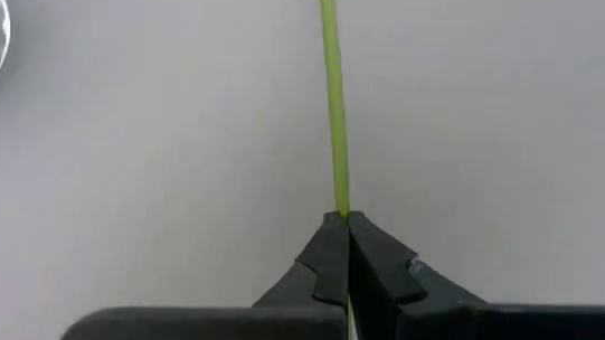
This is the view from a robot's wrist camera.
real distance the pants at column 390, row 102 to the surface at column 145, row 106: not in frame
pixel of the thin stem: column 337, row 195
